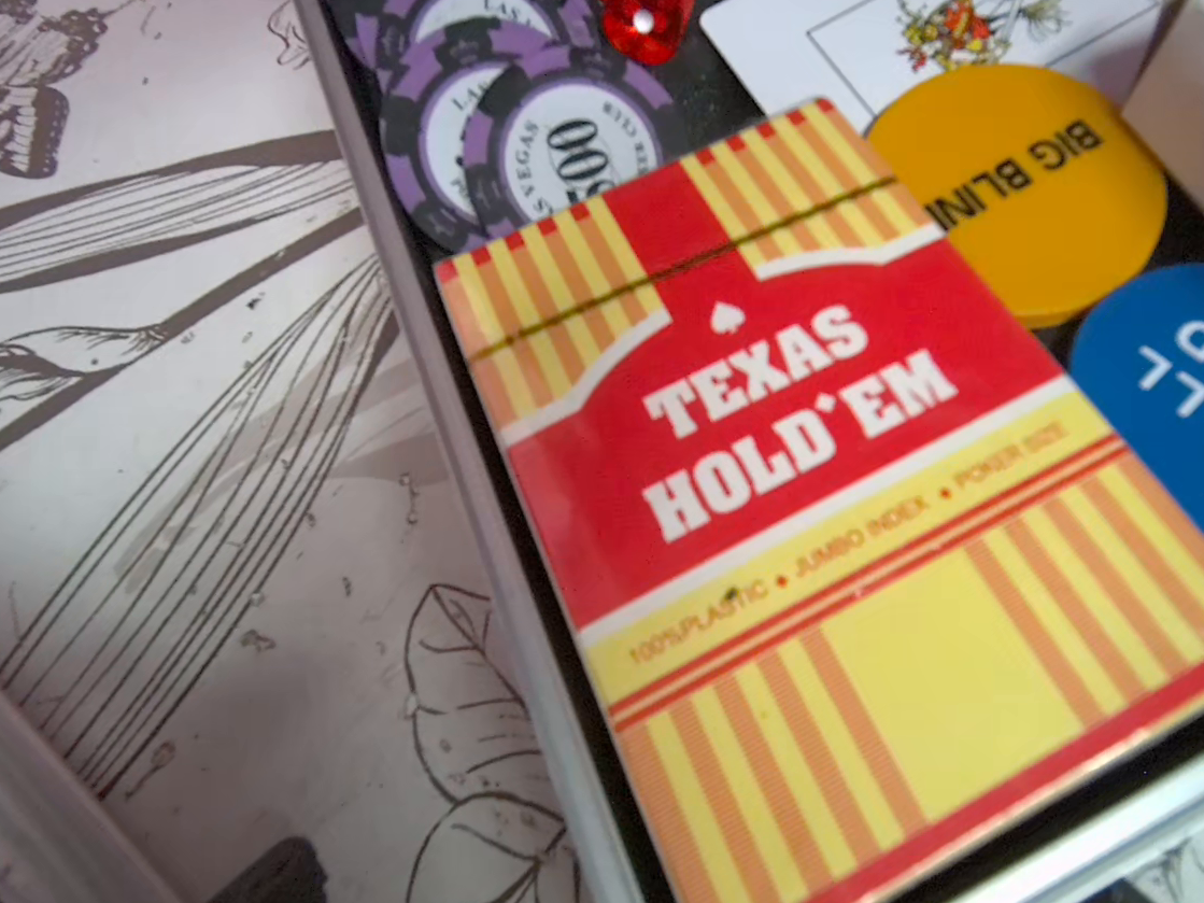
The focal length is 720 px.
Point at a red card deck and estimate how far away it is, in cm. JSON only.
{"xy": [813, 535], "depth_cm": 8.0}
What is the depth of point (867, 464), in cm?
8.3
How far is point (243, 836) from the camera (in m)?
0.109
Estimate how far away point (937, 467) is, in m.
0.082
